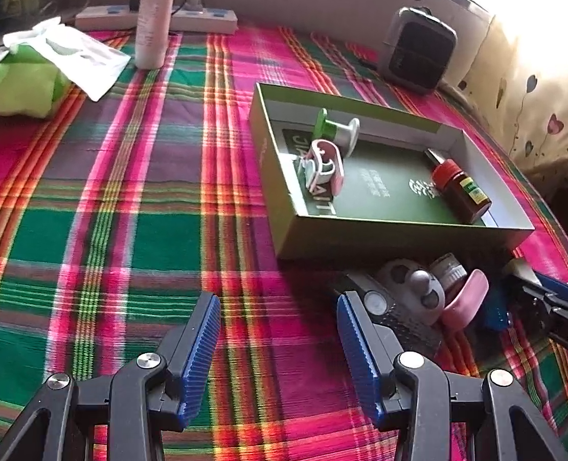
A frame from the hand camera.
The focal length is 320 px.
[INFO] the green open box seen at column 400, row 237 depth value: 174 millimeters
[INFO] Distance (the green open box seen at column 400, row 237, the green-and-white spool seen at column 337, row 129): 105 millimeters
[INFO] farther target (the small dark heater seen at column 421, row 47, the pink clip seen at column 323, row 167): the small dark heater
